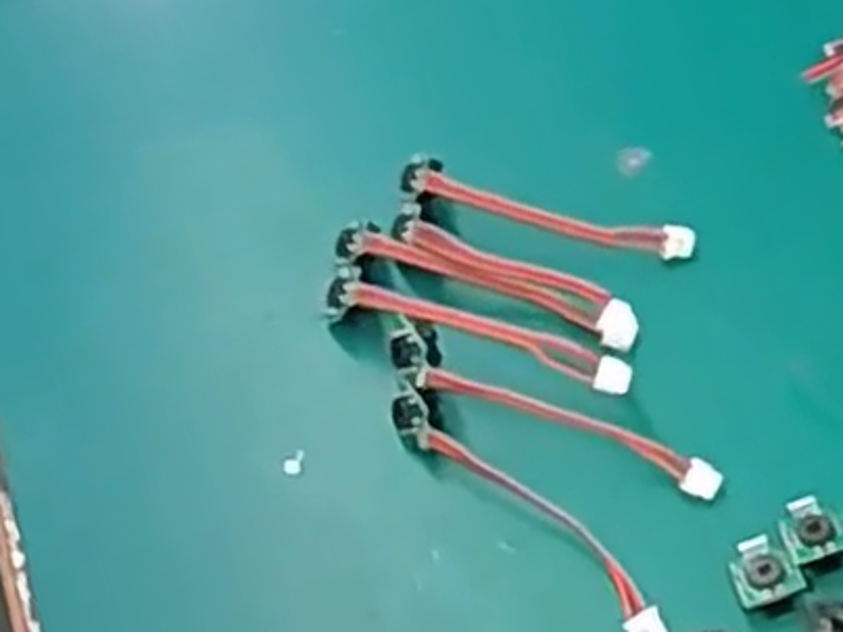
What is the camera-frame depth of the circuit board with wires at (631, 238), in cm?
37.8
